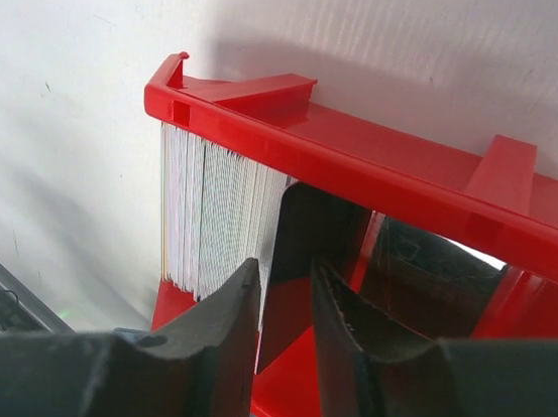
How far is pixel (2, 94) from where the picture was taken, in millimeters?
Around 329 mm.
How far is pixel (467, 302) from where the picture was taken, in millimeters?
Around 161 mm.
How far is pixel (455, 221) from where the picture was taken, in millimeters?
Around 85 mm.
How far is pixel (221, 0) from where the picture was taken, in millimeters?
Around 188 mm.
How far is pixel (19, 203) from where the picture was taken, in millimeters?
Around 385 mm.
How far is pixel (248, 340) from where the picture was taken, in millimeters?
Around 106 mm.
